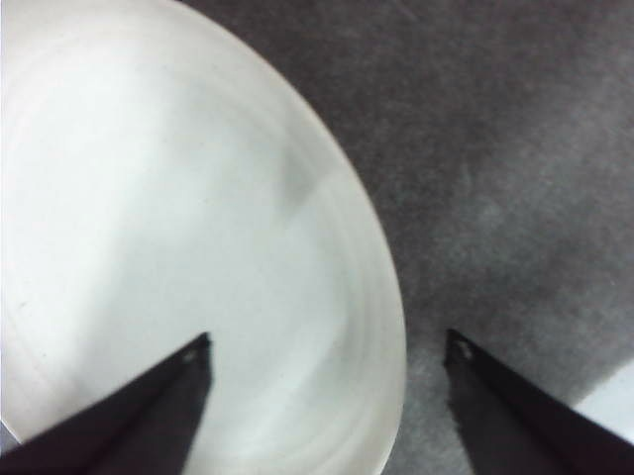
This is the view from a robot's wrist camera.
**Question:** At what distance from the camera does the point at <243, 84> appear in metres?
**Answer:** approximately 0.129 m

**Question:** Which lies at the greater depth: the point at <192, 391> or the point at <442, 390>?
**Answer:** the point at <442, 390>

**Question:** I'd like the distance from the camera to the point at <147, 96>. Give it in metres.
**Answer:** approximately 0.147 m

**Question:** What's the range from the camera to the point at <515, 417> in metres?
**Answer:** approximately 0.084 m

**Question:** What's the depth to the point at <174, 431> in metres?
**Answer:** approximately 0.096 m

